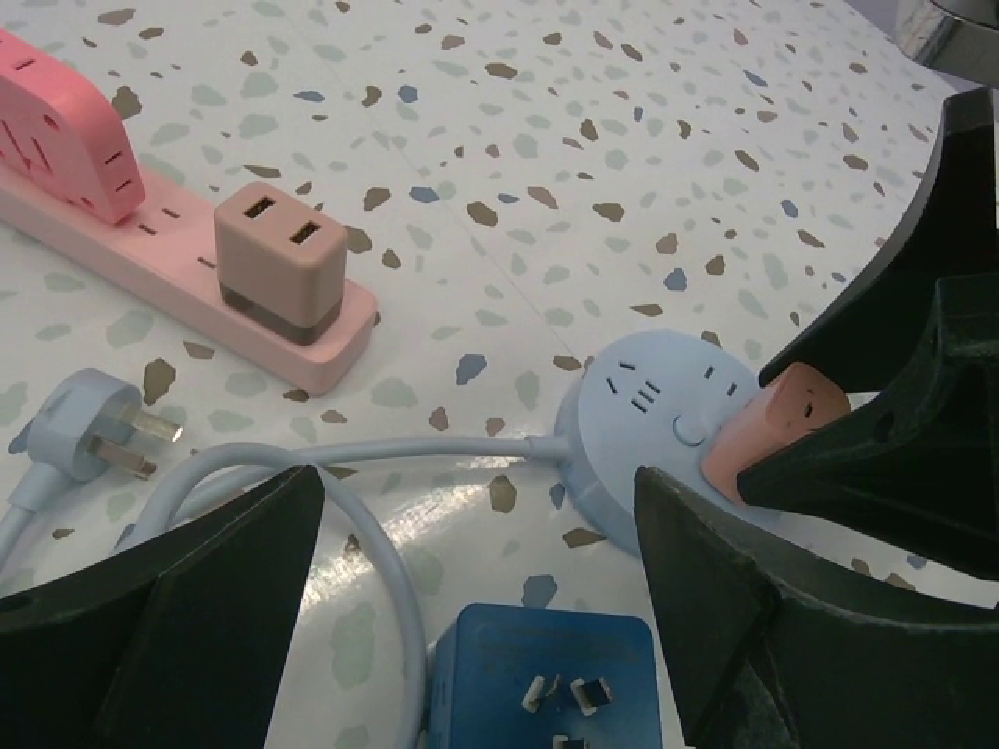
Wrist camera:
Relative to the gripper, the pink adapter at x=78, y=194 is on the left.
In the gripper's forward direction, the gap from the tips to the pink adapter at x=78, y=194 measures 0.123 meters.
